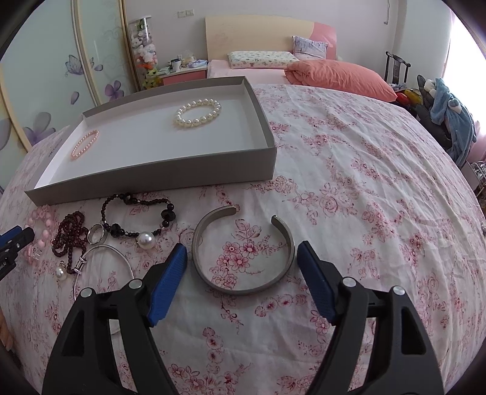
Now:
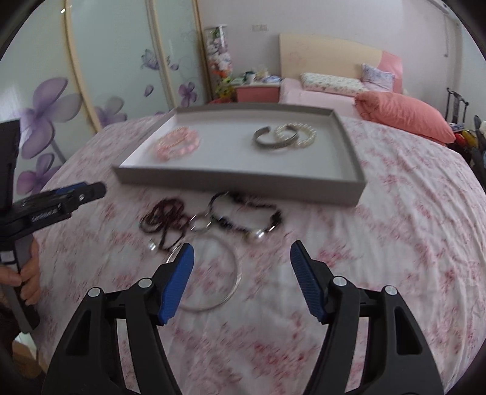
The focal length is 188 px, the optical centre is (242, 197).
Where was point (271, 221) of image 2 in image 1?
[162, 218]
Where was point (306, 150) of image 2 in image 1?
[211, 125]
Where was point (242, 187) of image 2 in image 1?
[129, 185]
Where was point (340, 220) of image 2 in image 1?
[252, 201]
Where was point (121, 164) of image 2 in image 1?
[36, 185]
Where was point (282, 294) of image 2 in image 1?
[185, 308]
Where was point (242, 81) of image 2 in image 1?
[168, 70]
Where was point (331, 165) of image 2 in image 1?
[240, 136]
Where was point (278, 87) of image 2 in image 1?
[205, 70]
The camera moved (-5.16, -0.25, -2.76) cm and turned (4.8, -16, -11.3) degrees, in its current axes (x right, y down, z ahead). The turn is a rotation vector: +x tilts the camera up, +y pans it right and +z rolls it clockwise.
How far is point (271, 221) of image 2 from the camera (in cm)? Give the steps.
In image 1: (162, 218)
Lens distortion: too large to triangulate
Estimated depth ≈ 17.1 cm
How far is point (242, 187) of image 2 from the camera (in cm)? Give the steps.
In image 1: (129, 185)
Lens distortion: too large to triangulate
Estimated depth ≈ 18.8 cm
